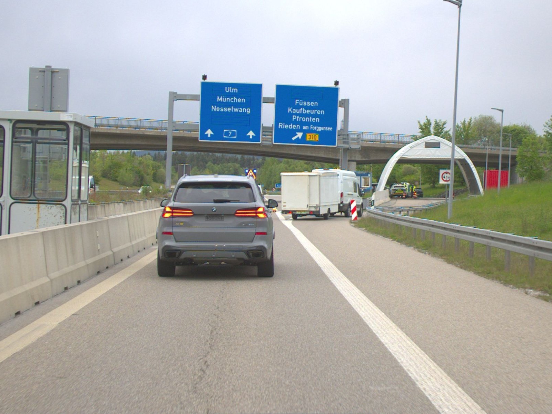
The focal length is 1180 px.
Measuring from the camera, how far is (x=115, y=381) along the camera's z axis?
9360 millimetres

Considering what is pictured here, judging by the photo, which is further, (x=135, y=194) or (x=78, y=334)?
(x=135, y=194)

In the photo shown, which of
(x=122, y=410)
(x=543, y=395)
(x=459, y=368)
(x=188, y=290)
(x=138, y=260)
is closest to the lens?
(x=122, y=410)

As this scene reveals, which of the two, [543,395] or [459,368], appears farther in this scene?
[459,368]

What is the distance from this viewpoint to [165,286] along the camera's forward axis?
18233 mm

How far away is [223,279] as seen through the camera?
65.2ft

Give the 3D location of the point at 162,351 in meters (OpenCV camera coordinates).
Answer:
(-1.06, 1.35, 11.12)

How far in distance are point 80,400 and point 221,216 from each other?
10460 mm

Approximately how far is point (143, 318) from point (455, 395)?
5.84 meters

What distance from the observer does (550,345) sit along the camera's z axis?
11.7m

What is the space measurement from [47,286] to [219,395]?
6.89 meters

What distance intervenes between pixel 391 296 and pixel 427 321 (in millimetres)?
3222

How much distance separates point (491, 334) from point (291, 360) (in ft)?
9.70

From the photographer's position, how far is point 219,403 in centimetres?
838

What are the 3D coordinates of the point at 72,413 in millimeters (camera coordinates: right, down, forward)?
(-1359, 1373, 7915)

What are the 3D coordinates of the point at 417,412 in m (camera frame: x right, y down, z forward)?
(0.97, 1.41, 8.15)

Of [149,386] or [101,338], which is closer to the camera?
[149,386]

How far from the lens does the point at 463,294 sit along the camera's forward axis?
57.1 feet

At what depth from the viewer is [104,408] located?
816cm

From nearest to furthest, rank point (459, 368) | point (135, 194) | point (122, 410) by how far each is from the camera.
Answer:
point (122, 410) < point (459, 368) < point (135, 194)

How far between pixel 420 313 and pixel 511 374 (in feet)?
16.2

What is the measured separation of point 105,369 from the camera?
9.83m

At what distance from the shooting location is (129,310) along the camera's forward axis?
48.2 feet
